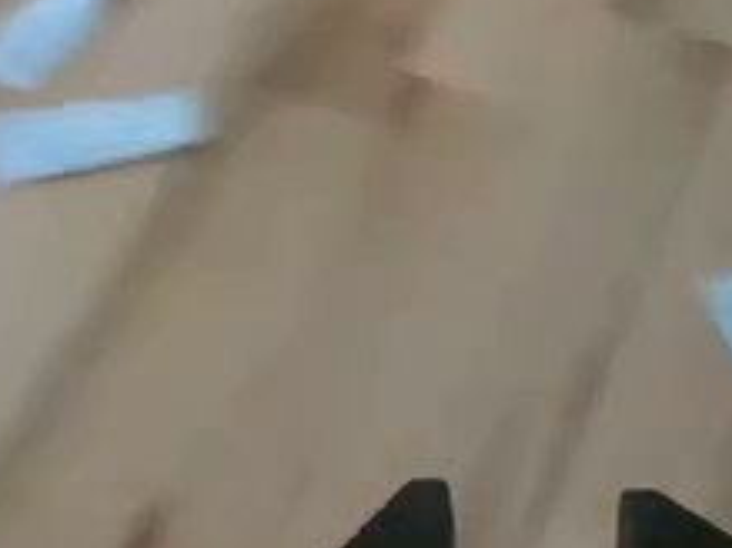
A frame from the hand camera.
range to the spot at pixel <252, 258> ... 11.6 in.
range to the spot at pixel <18, 422> ... 10.8 in.
range to the spot at pixel <703, 235> ... 11.1 in.
range to the spot at pixel <656, 61> ... 12.4 in.
range to the spot at pixel <496, 382> ... 10.5 in.
